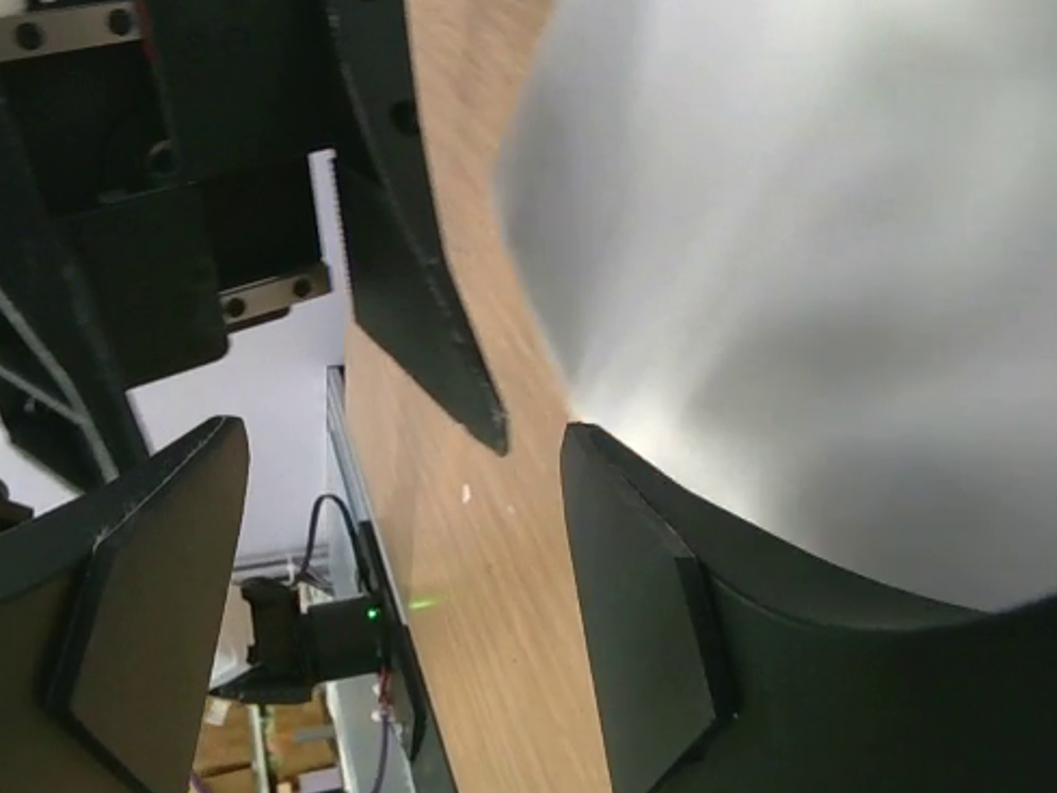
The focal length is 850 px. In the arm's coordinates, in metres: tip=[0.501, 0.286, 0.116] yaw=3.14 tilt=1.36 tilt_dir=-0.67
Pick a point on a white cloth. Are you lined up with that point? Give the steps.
White cloth: pixel (919, 145)
Where the gripper would land if it went straight down: (832, 393)
Gap right in the image: about 0.024 m
Gap up in the image: about 0.050 m
Image right, in the arm's axes = (cos(yaw), sin(yaw)) = (cos(3.14), sin(3.14)) = (-1.000, 0.002)
Image up, in the arm's axes = (-sin(yaw), cos(yaw)) = (-0.002, -1.000)
Move = gap right * image right + gap up * image up = 0.024 * (-1.000, 0.002) + 0.050 * (-0.002, -1.000) = (-0.024, -0.050) m
Goal = tip + move = (0.501, 0.286) + (-0.024, -0.050) = (0.477, 0.236) m
Length of the move = sqrt((-0.024)^2 + (-0.050)^2) = 0.055 m
Lined up (within 0.02 m)? 0.055 >= 0.02, so no
